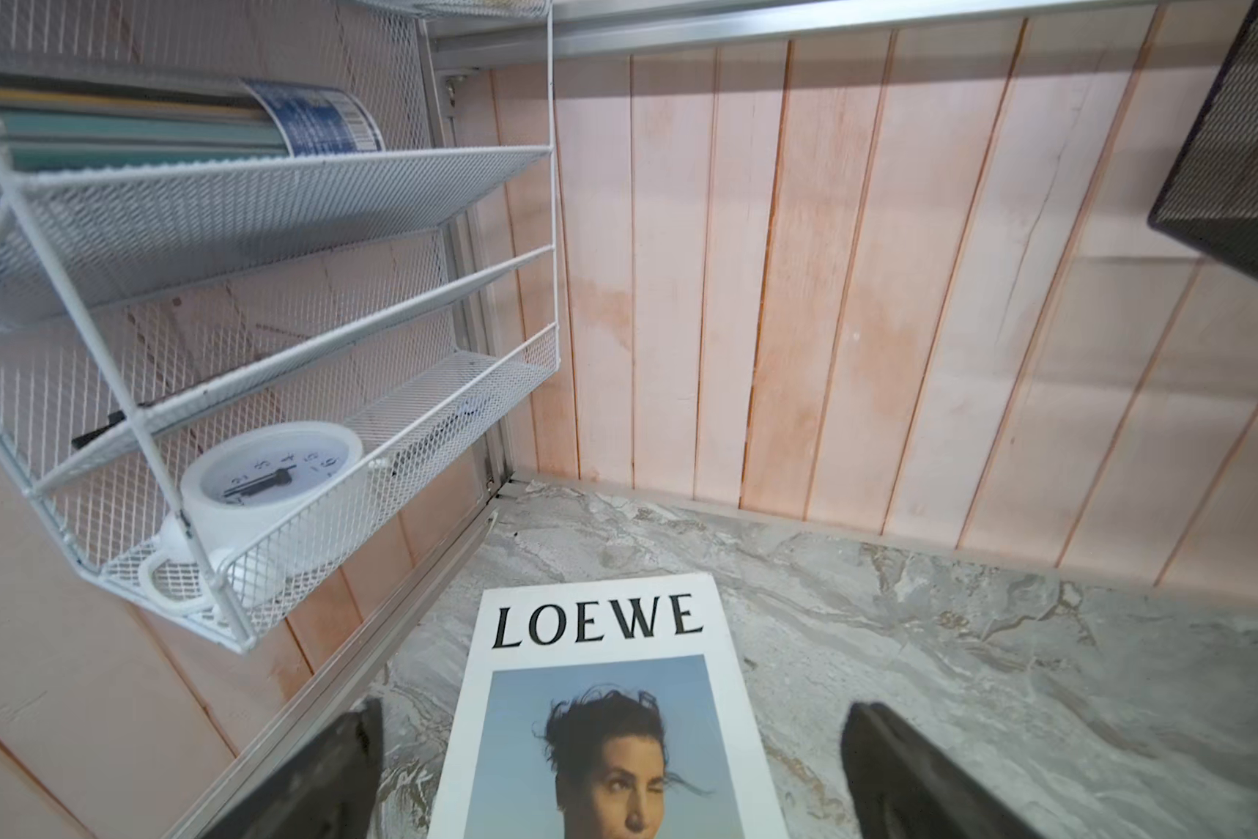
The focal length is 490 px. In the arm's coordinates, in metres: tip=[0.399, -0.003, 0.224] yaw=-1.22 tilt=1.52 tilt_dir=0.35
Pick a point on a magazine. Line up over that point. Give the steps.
Magazine: pixel (607, 725)
Going straight down, the gripper lands: below the image
Gap right in the image ~ -0.010 m
Gap up in the image ~ 0.107 m
Image right, in the arm's axes = (cos(yaw), sin(yaw)) = (cos(-1.22), sin(-1.22)) = (0.344, -0.939)
Image up, in the arm's axes = (-sin(yaw), cos(yaw)) = (0.939, 0.344)
Move = gap right * image right + gap up * image up = -0.010 * (0.344, -0.939) + 0.107 * (0.939, 0.344) = (0.097, 0.046) m
New position = tip + move = (0.399, -0.003) + (0.097, 0.046) = (0.496, 0.043) m
Length of the move = sqrt(0.097**2 + 0.046**2) = 0.107 m
Lined up to begin with (within 0.02 m)? 0.107 >= 0.02, so no
